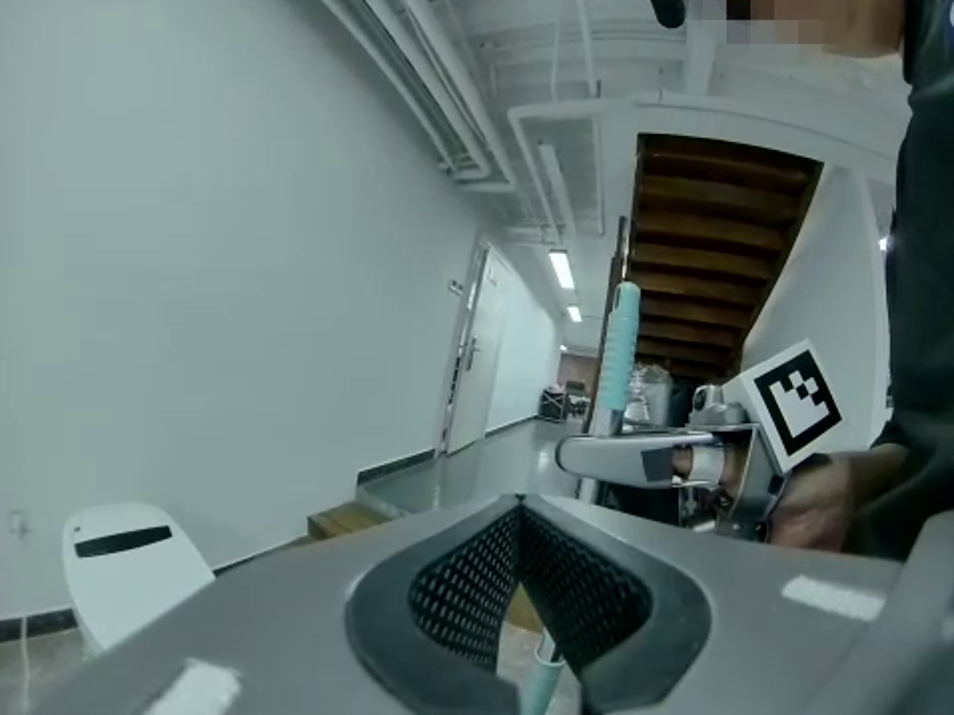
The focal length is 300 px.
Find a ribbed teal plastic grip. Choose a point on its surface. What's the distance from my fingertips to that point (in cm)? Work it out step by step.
Where the fingertips would meet: at (536, 488), depth ≈ 11.0 cm
Ribbed teal plastic grip: at (623, 324), depth ≈ 21.3 cm
Forward = object depth - fingertip depth = 21.3 - 11.0 = 10.3 cm
Right of the fingertips ≈ 7.1 cm
Down from the fingertips ≈ -7.2 cm
Total distance = √(forward² + right² + down²) = √(10.3² + 7.1² + (-7.2)²) = 14.4 cm
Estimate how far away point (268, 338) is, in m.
1.021
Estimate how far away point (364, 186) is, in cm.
134.8
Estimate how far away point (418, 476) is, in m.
1.985
